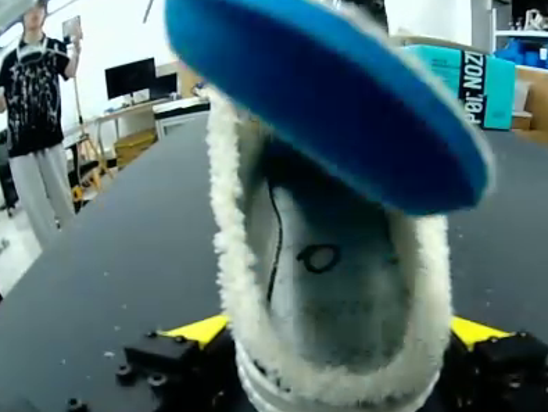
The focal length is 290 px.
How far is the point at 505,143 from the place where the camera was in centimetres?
35.4

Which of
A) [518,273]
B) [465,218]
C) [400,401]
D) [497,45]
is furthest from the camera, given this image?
[497,45]

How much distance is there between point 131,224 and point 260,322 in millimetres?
204

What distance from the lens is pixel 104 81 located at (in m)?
2.744

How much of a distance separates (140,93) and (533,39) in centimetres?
437.6

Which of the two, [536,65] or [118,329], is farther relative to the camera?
[536,65]

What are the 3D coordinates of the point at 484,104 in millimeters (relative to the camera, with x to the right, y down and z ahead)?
(377, -193, 408)

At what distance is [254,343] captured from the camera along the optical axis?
0.233ft

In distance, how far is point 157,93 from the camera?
2875mm

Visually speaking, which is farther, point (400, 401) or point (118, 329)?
point (118, 329)

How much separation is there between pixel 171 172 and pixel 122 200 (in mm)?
76

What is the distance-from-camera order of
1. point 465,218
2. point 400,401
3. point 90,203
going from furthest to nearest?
point 90,203, point 465,218, point 400,401

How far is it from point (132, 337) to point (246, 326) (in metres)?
0.091

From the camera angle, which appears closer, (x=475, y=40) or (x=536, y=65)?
(x=536, y=65)

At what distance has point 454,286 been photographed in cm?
12.5

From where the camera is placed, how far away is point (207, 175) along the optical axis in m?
0.318

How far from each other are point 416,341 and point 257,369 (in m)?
0.044

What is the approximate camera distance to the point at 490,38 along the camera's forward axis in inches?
99.04

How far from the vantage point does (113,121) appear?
2.957m

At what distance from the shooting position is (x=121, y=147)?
2739mm

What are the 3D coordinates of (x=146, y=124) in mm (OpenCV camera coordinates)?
(-1498, -913, 3029)

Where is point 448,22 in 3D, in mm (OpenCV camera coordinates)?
(2103, -2419, 2699)

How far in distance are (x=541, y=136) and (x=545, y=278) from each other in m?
2.031
